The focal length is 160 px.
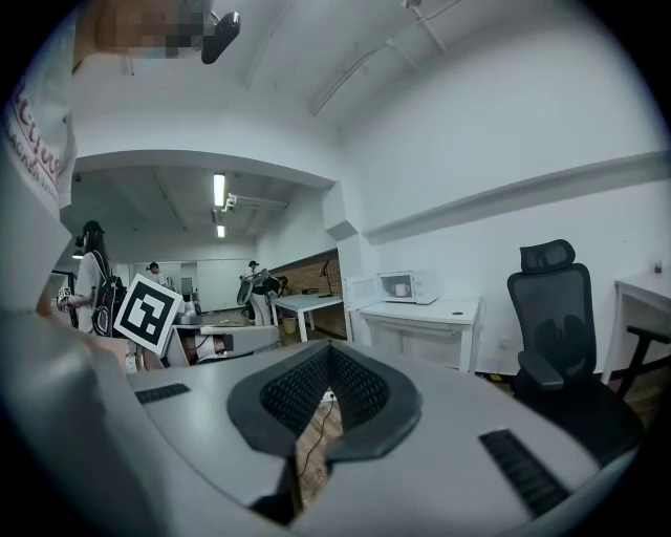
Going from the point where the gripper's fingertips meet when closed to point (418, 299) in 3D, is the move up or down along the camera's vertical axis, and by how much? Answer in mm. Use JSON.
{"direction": "down", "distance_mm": 199}

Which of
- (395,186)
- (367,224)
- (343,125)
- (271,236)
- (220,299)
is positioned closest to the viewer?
(395,186)

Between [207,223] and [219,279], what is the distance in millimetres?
2069

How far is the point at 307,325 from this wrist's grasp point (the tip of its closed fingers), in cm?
329.0

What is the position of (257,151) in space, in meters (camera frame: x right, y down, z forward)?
(-0.730, -1.060, 1.215)

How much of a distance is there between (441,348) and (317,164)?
2303 mm

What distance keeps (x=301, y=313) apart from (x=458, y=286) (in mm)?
1566

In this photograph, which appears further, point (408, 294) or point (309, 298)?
point (309, 298)

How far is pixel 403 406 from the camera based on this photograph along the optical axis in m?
0.04

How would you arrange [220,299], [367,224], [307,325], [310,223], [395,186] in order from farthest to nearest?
[220,299], [307,325], [310,223], [367,224], [395,186]

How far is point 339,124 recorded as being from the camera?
1857 mm

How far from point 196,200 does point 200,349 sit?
4898 millimetres

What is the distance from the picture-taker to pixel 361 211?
5.684 ft

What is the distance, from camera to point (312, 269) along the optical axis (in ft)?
9.70

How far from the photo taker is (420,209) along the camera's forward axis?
119.4 centimetres

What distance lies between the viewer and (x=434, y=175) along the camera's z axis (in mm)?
1066

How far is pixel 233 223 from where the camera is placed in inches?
184.39

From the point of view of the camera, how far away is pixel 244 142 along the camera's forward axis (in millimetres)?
1141

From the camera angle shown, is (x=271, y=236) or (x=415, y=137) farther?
(x=271, y=236)

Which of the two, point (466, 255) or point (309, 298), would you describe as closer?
point (466, 255)

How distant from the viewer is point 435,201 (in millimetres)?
1089

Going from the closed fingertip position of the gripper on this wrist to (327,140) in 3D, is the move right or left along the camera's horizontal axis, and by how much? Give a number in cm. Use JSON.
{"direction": "left", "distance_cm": 9.3}

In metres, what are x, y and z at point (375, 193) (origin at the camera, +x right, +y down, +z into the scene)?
(0.426, -0.744, 1.552)

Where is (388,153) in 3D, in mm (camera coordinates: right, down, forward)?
(543, -1131, 1380)

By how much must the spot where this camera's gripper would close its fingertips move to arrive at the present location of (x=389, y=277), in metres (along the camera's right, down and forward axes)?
(0.468, 0.057, 1.196)

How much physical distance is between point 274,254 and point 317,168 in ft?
10.70

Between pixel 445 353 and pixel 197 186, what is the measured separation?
16.572ft
